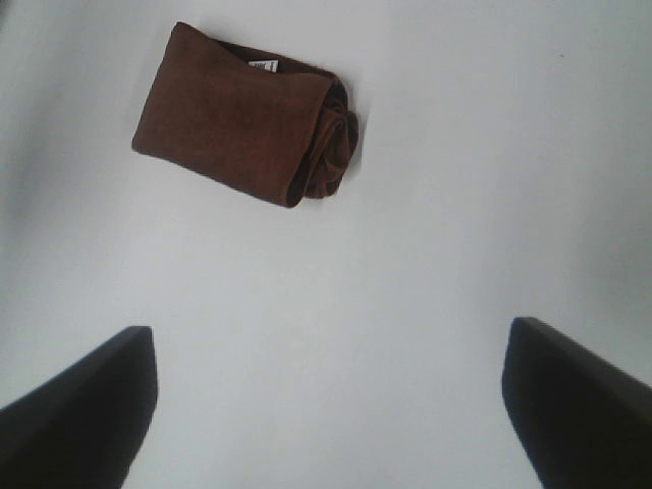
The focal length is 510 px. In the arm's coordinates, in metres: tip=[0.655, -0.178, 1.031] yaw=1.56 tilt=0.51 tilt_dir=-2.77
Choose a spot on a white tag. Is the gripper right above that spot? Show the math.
White tag: at (270, 65)
Spot straight below the gripper: (391, 306)
Gap right in the image ~ -0.096 m
Gap up in the image ~ 0.194 m
Image right, in the arm's axes = (cos(yaw), sin(yaw)) = (cos(1.56), sin(1.56)) = (0.011, 1.000)
Image up, in the arm's axes = (-sin(yaw), cos(yaw)) = (-1.000, 0.011)
Move = gap right * image right + gap up * image up = -0.096 * (0.011, 1.000) + 0.194 * (-1.000, 0.011) = (-0.195, -0.094) m
New position = tip + move = (0.655, -0.178) + (-0.195, -0.094) = (0.460, -0.272) m
Length of the move = sqrt((-0.195)**2 + (-0.094)**2) = 0.216 m
Lined up (within 0.02 m)? 0.216 >= 0.02, so no
